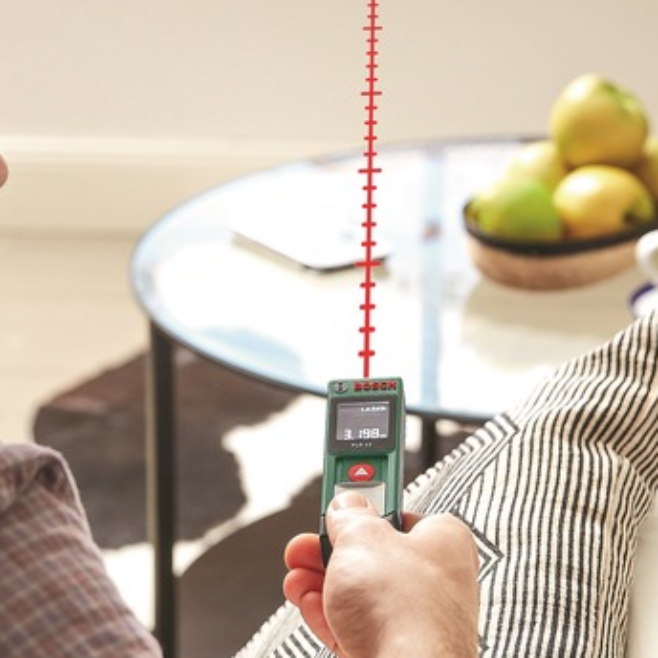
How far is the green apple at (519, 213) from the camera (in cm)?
237.7
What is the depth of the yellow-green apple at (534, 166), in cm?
246.3
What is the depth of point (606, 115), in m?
2.45
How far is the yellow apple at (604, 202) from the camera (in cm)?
240.4
